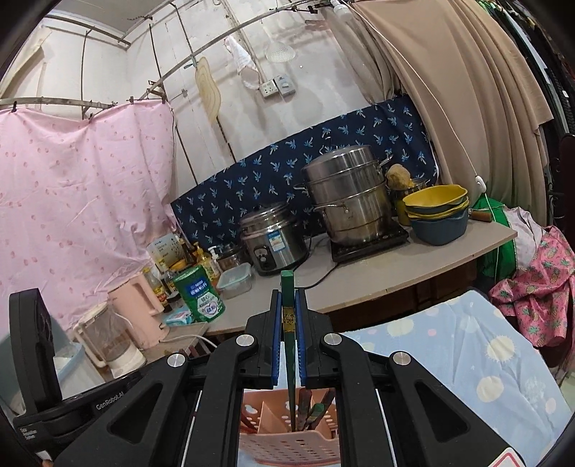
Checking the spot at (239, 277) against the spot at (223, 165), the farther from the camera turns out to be the spot at (223, 165).
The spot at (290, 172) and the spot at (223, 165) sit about 42.0 centimeters from each other.
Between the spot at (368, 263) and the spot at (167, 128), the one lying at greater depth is the spot at (167, 128).
